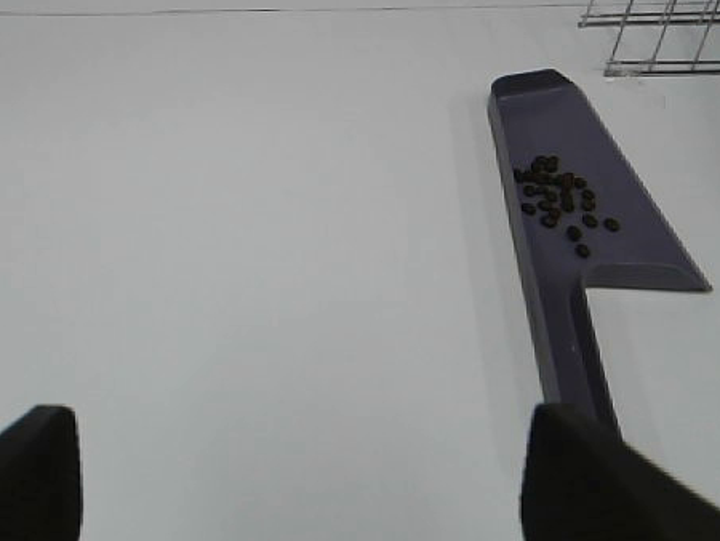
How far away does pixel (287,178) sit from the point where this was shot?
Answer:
499 mm
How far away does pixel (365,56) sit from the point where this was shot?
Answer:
589 mm
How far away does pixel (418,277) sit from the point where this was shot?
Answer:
452 mm
